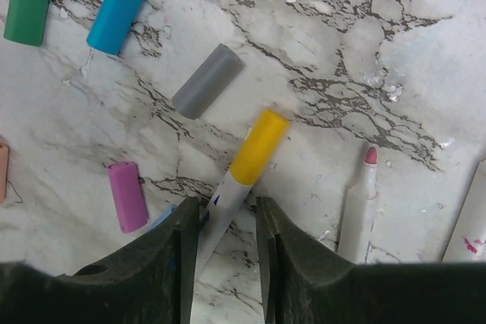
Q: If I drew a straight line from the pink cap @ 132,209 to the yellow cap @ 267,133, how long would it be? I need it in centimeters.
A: That's roughly 7.0 centimeters.
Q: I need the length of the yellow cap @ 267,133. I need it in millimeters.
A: Probably 32 millimeters.
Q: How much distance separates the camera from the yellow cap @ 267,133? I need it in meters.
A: Depth: 0.132 meters.
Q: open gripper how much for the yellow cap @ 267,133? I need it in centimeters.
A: 1.2 centimeters, roughly.
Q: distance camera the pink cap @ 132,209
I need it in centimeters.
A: The camera is 15.1 centimeters from the pink cap @ 132,209.
